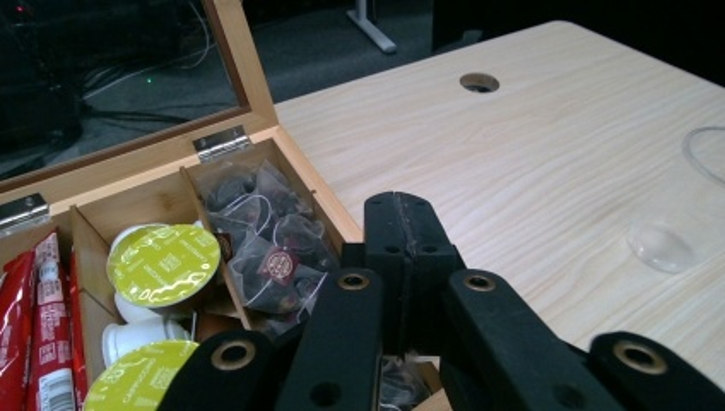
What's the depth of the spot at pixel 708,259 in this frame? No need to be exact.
~12in
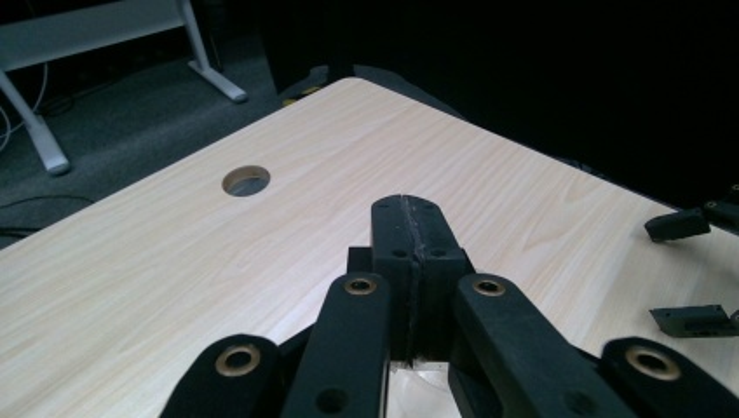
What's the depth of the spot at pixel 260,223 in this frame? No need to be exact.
~14in
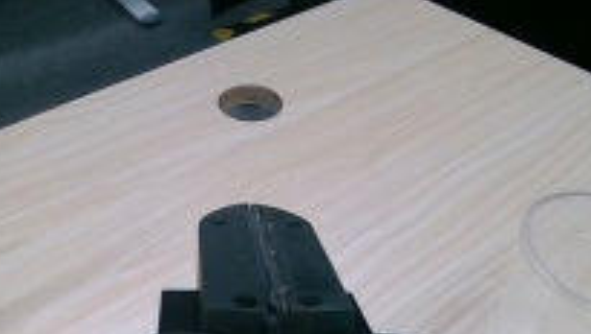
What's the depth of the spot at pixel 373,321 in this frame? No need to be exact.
~13in
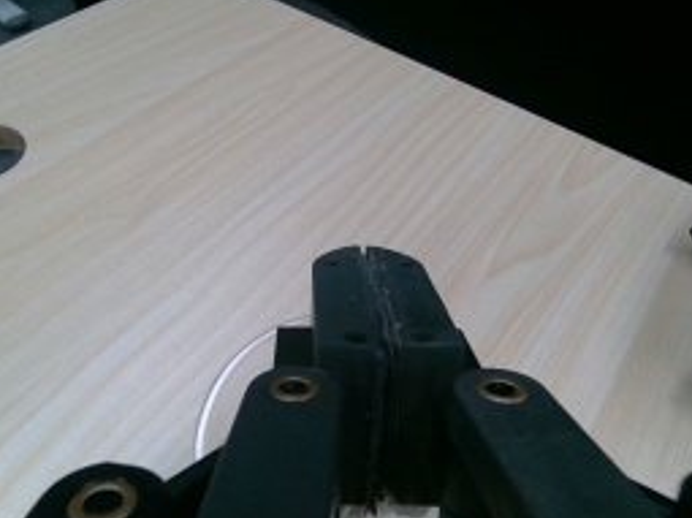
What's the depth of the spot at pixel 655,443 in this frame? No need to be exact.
~10in
